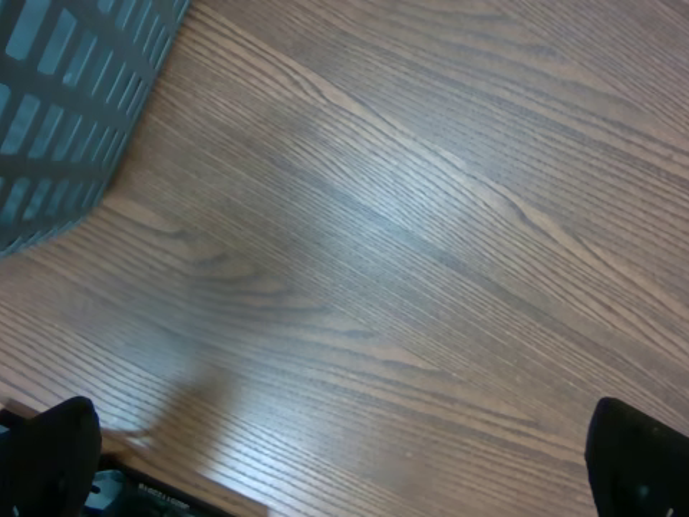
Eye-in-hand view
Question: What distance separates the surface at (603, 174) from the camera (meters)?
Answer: 0.410 meters.

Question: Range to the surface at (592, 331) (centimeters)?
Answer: 42.6 centimeters.

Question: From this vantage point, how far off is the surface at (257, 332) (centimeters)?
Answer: 39.7 centimeters.

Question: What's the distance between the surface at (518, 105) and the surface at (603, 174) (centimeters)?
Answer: 9.8 centimeters.

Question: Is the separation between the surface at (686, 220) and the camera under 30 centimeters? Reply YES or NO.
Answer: NO.

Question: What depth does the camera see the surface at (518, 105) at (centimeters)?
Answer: 39.5 centimeters.

